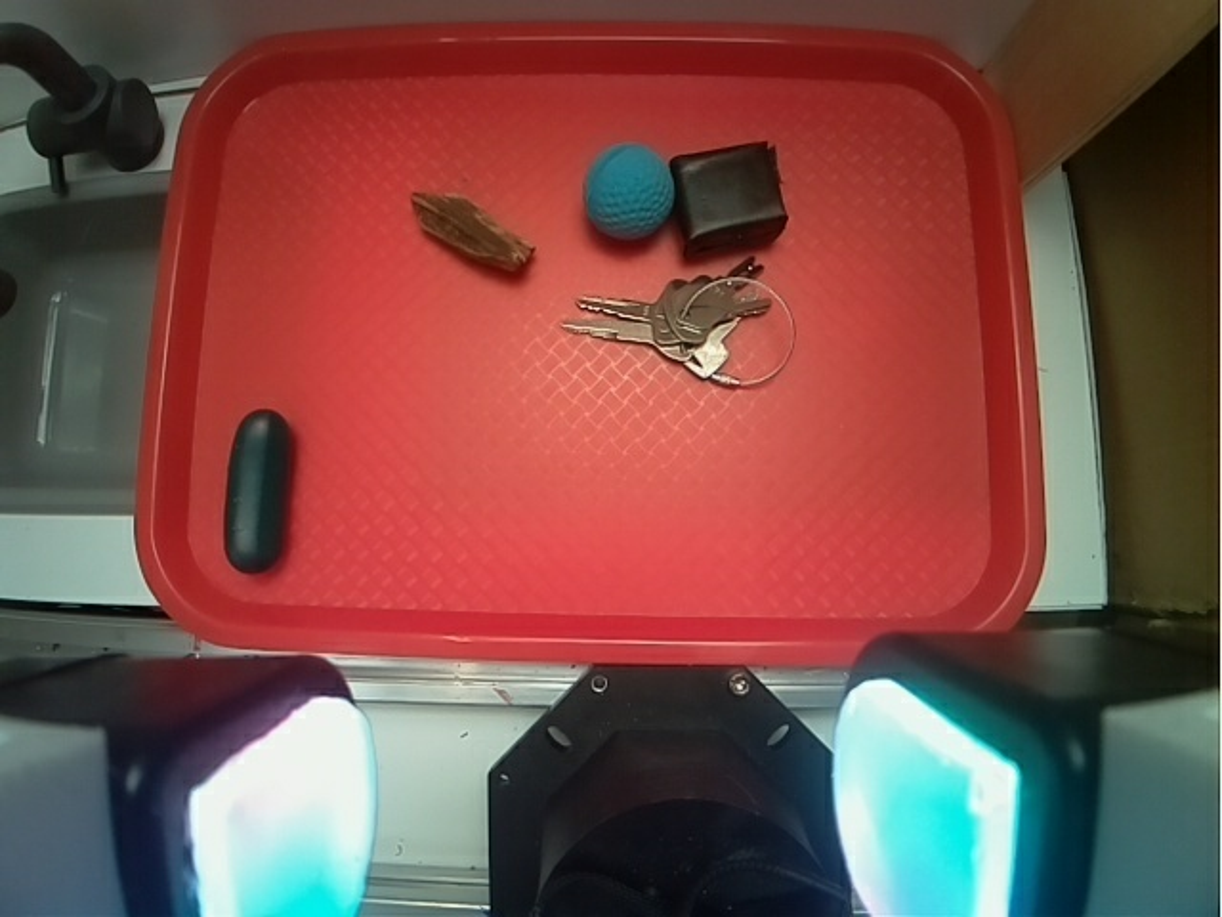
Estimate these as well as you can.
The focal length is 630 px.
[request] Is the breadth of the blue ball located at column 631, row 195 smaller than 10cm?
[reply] Yes
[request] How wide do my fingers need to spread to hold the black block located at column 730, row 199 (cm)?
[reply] 4.7cm
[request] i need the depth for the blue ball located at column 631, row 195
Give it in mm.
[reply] 269mm
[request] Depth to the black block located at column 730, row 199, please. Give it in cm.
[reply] 27.9cm
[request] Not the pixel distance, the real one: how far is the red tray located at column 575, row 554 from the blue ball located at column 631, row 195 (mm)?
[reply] 159mm
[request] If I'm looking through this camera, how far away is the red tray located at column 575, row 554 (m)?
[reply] 0.284m
